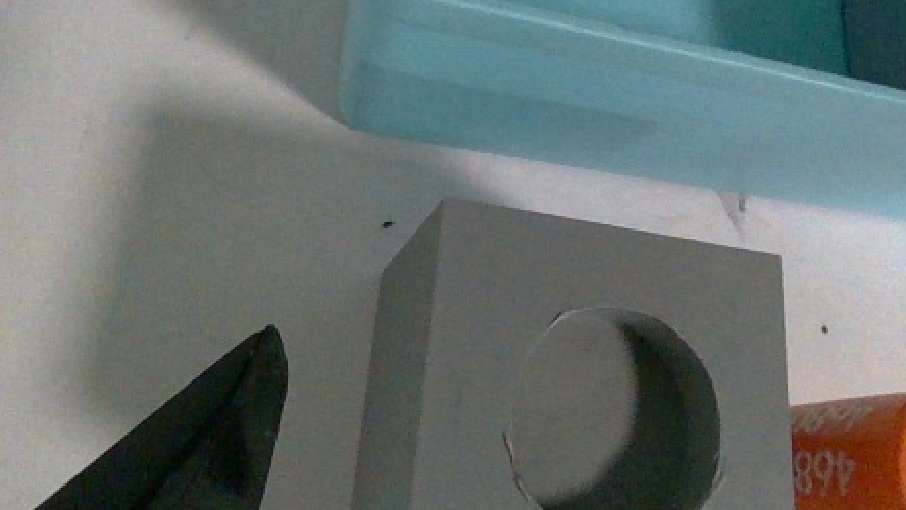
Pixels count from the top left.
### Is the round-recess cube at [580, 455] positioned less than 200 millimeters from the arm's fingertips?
Yep.

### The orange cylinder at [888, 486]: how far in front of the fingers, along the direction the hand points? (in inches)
2.2 inches.

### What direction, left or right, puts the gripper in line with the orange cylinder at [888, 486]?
Right.

